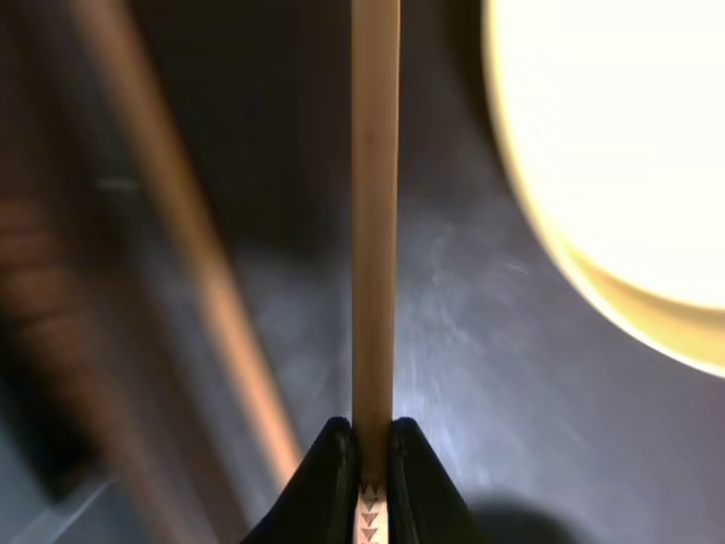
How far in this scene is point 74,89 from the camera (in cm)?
11.0

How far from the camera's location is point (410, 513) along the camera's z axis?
6.1cm

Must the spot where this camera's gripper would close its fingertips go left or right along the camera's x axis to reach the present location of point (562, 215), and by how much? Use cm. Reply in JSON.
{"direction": "right", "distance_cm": 5.1}

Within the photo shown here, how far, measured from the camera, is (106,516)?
0.449ft

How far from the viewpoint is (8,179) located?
0.371ft

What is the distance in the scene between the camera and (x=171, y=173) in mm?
116

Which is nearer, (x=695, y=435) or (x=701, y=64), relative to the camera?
(x=701, y=64)

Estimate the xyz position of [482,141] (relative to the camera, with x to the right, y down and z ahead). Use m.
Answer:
(0.030, -0.032, 0.121)

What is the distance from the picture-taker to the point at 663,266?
130 millimetres

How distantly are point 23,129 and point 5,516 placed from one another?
0.105 meters

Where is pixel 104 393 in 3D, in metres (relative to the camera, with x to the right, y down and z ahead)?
(-0.068, 0.032, 0.129)

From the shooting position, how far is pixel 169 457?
0.136 m

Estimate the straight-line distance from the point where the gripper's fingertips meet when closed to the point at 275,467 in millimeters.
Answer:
55

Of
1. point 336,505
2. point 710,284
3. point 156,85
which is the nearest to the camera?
point 336,505

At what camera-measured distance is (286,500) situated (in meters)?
0.063

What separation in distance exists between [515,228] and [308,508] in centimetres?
9.1

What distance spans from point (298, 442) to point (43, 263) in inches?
3.15

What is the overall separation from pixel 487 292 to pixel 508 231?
0.017m

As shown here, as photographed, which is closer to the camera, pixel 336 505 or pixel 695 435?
pixel 336 505

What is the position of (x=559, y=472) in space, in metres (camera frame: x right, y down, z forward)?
(0.060, 0.061, 0.148)

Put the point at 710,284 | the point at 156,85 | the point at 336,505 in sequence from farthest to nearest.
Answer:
the point at 710,284
the point at 156,85
the point at 336,505

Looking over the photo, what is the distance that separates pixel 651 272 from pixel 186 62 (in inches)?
5.03

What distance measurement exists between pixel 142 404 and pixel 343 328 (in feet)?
0.189

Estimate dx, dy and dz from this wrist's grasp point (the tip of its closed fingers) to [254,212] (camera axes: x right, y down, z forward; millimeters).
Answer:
(-26, -49, 26)

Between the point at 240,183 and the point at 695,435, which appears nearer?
the point at 240,183

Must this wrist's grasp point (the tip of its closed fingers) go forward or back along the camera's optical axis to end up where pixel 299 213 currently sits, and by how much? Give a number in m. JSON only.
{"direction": "forward", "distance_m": 0.027}

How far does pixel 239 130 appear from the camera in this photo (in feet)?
0.379
